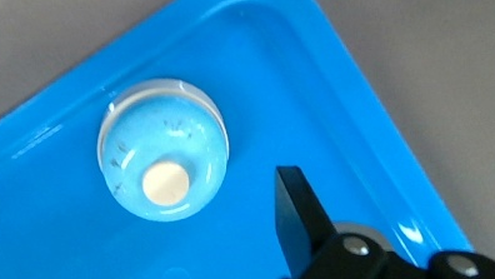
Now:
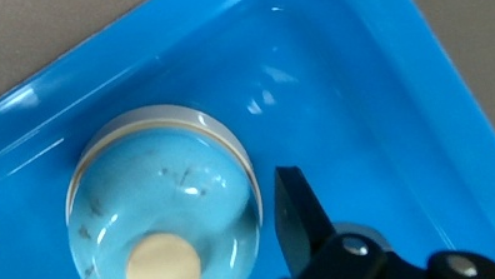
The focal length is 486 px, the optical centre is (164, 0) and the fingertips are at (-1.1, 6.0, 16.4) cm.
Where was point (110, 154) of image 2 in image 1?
[130, 113]
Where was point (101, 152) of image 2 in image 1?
[124, 111]
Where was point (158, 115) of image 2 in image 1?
[160, 88]
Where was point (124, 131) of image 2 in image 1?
[138, 98]
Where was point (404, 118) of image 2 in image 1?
[322, 88]
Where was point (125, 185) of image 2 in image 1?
[140, 133]
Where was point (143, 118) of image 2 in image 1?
[150, 90]
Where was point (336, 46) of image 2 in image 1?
[281, 41]
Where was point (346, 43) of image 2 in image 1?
[286, 39]
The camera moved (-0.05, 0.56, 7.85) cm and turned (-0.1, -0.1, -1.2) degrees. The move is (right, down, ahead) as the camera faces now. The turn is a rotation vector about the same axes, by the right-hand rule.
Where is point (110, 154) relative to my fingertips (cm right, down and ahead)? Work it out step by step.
In image 1: (130, 113)
Lens distortion: small
With the camera's turn undone = (130, 113) rotated by (0.1, 0.1, 1.2) degrees = (129, 111)
Shift in y = 111 - 154 = -43 px
Pixels from centre = 111 - 0 = 111 px
Depth = (focal length * move down - pixels from centre * move ahead) / shift = (486 * 0.56 - 111 * 7.85) / (-43) = (272.16 - 871.35) / (-43) = -599.19 / (-43) = 13.9 cm
Right of the camera = (x - centre x) * depth / focal length = (110 - 164) * 13.9 / 486 = -1.5 cm
Down from the camera = (y - centre y) * depth / focal length = (154 - 0) * 13.9 / 486 = 4.4 cm
From the fingertips = (right, down, depth) - fingertips = (-1.5, 4.4, 13.9) - (-1.1, 6.0, 16.4) = (-0.4, -1.6, -2.5) cm
Between the fingers? no
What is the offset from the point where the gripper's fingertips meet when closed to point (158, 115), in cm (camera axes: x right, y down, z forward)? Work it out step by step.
In image 1: (160, 88)
Lens distortion: small
With the camera's turn undone = (160, 88) rotated by (0.1, 0.1, 1.2) degrees = (159, 87)
Shift in y = 87 - 115 = -28 px
Pixels from centre = 87 - 0 = 87 px
Depth = (focal length * move down - pixels from centre * move ahead) / shift = (486 * 0.56 - 87 * 7.85) / (-28) = (272.16 - 682.95) / (-28) = -410.79 / (-28) = 14.7 cm
Right of the camera = (x - centre x) * depth / focal length = (158 - 164) * 14.7 / 486 = -0.2 cm
Down from the camera = (y - centre y) * depth / focal length = (115 - 0) * 14.7 / 486 = 3.5 cm
From the fingertips = (right, down, depth) - fingertips = (-0.2, 3.5, 14.7) - (-1.1, 6.0, 16.4) = (0.9, -2.5, -1.7) cm
Between the fingers? no
